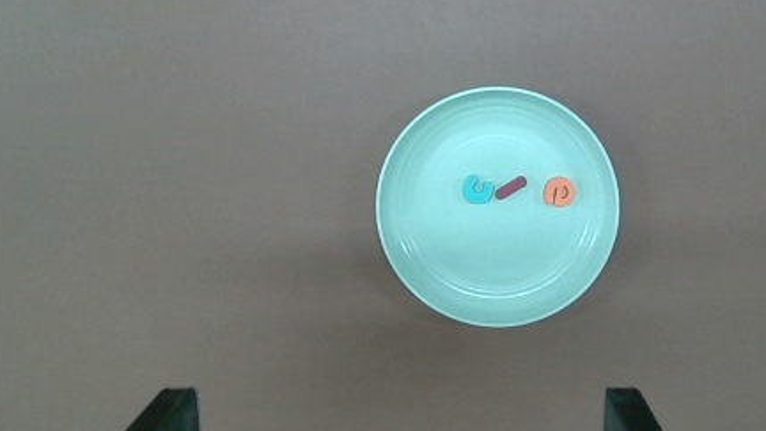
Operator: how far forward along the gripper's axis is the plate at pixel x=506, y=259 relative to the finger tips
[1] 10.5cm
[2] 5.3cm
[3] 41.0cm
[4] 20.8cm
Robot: [3] 41.0cm
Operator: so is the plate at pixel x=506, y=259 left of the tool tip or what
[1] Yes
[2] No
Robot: [2] No
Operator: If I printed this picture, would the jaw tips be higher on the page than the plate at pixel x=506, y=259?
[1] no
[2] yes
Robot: [1] no
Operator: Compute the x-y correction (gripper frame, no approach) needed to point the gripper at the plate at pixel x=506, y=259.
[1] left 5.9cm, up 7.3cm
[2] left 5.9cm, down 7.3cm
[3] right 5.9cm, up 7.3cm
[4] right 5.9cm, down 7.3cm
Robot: [4] right 5.9cm, down 7.3cm
